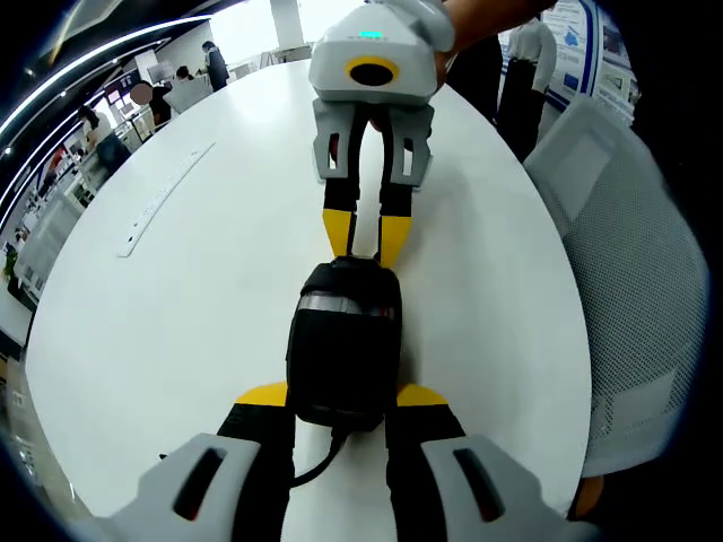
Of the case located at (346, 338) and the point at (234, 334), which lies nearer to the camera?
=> the case located at (346, 338)
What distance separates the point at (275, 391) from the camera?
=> 9.4 cm
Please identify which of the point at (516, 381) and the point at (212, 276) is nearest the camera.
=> the point at (516, 381)
